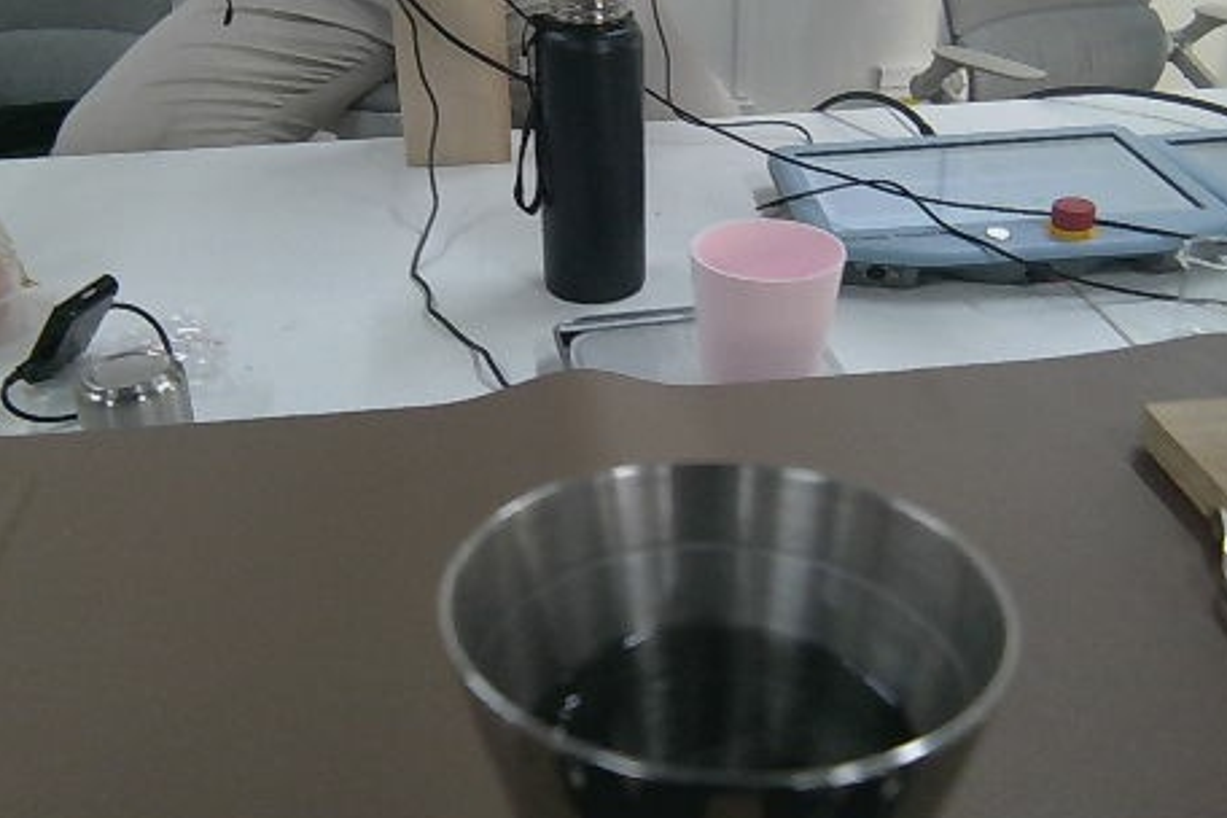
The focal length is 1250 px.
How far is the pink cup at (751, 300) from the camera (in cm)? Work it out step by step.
Real span ~ 6.7 cm
Endpoints: (695, 300), (835, 300)
Span in pixels = 835 - 695 = 140 px
Distance from the camera = focal length * real span / span in pixels = 1250 * 6.7 / 140 = 59.8 cm
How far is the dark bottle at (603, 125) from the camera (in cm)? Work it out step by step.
Real span ~ 6.6 cm
Endpoints: (538, 127), (641, 125)
Span in pixels = sqrt((641 - 538)**2 + (127 - 125)**2) = 103 px
Distance from the camera = focal length * real span / span in pixels = 1250 * 6.6 / 103 = 80.1 cm
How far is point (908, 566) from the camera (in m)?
0.218
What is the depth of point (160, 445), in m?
0.503
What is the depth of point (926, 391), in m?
0.524
